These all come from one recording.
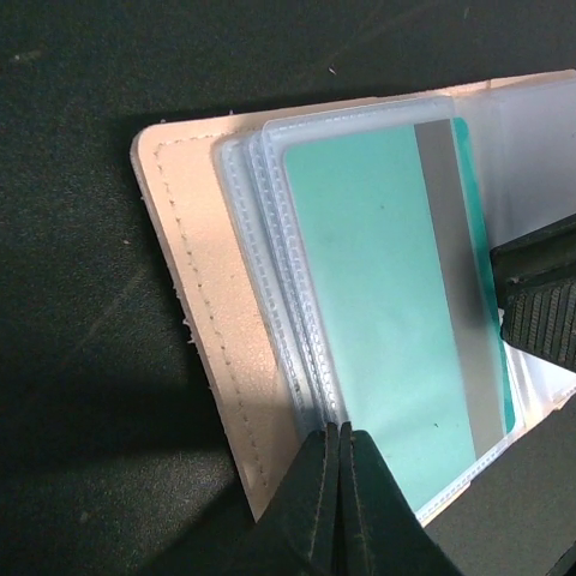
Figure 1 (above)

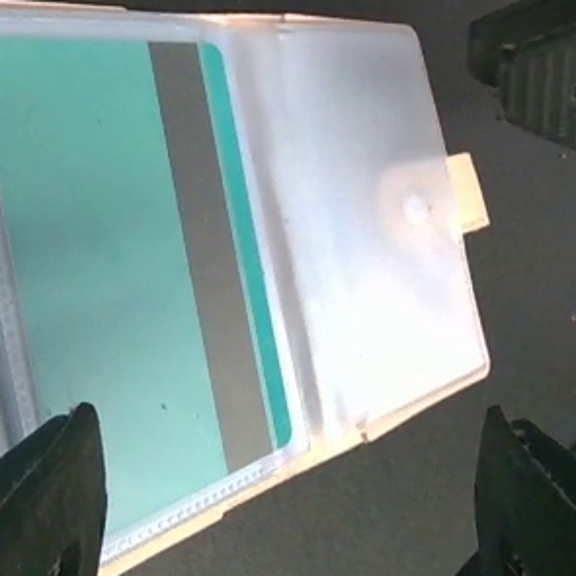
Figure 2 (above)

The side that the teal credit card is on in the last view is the left.
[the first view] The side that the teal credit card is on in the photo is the right.
